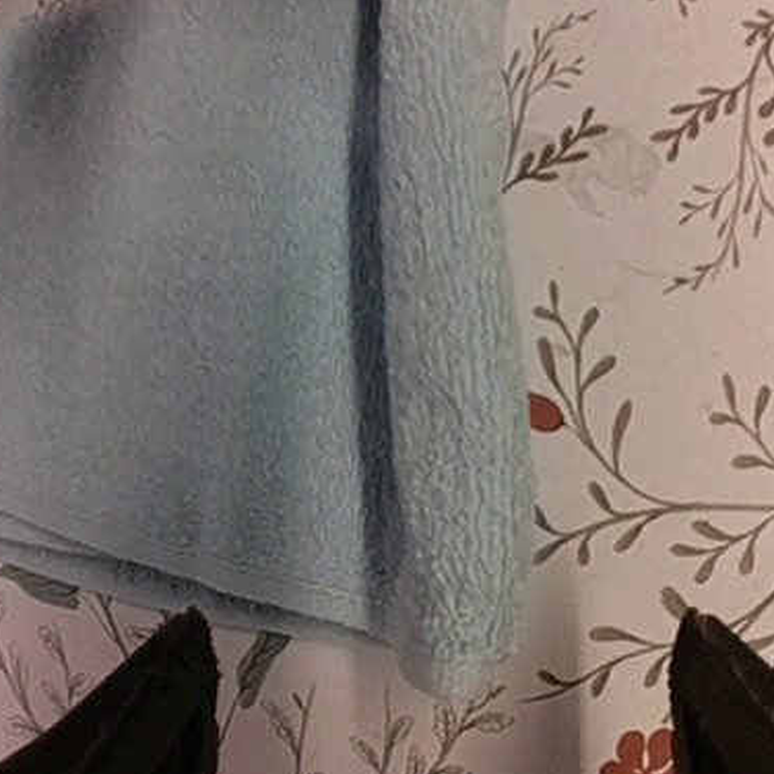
The left/right displacement of the towel at pixel <155, 314> relative to the tool tip is 0.069 meters to the left.
In the camera picture, the jaws need to travel toward the towel at pixel <155, 314> by going up.
Moving straight along its axis, the tool tip reaches the level of the towel at pixel <155, 314> after 0.080 meters.
